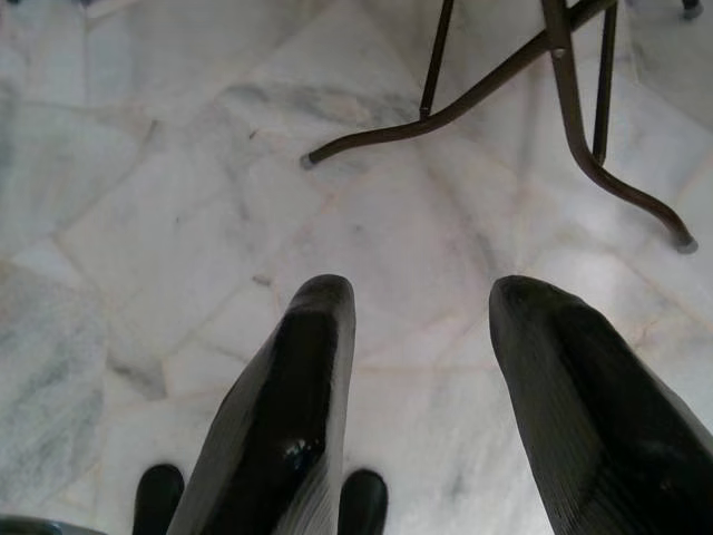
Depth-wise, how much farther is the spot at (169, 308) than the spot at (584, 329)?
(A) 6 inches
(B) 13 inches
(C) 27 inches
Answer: C
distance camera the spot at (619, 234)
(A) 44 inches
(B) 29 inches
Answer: B
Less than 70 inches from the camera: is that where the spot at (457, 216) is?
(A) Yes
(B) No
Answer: A
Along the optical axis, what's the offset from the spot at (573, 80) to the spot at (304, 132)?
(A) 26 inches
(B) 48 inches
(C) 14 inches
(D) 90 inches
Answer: C
